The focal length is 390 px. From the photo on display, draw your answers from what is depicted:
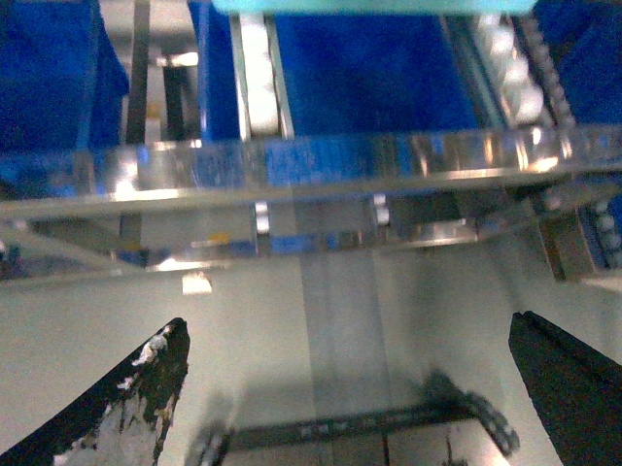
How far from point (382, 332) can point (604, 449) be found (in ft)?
2.732

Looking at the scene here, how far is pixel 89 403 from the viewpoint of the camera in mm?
69

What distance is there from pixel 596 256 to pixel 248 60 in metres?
1.010

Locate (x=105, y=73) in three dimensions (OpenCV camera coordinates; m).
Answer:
(-0.378, -0.299, 0.691)

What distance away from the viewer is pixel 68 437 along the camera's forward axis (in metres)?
0.062

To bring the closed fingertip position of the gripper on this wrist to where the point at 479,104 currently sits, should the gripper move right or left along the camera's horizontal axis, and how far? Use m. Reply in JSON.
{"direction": "right", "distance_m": 0.137}

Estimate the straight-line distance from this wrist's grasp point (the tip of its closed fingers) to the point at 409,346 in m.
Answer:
0.817

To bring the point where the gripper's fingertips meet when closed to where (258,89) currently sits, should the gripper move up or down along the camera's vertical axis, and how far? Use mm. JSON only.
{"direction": "up", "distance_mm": 146}

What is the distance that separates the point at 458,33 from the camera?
354 mm

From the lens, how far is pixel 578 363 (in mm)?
78

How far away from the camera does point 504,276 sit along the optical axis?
955mm

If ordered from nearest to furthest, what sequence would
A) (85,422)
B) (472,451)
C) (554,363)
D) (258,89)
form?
(85,422)
(554,363)
(258,89)
(472,451)

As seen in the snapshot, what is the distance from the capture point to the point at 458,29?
35.5cm

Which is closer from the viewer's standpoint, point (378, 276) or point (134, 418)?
point (134, 418)

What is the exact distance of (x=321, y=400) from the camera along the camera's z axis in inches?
34.25

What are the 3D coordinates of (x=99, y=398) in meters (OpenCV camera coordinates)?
(-0.040, 0.029, 0.070)

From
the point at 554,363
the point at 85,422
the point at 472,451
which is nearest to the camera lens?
the point at 85,422

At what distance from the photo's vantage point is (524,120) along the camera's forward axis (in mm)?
352

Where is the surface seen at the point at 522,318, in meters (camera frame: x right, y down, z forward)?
(0.055, 0.021, 0.106)

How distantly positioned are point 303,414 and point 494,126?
2.496 ft

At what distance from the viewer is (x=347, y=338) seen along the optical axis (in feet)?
2.895

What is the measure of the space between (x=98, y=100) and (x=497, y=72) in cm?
58.9

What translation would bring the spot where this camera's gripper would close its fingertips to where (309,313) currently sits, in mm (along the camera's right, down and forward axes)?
(-30, 144, 810)

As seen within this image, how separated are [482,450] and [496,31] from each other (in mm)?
804

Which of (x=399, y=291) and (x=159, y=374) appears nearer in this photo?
(x=159, y=374)
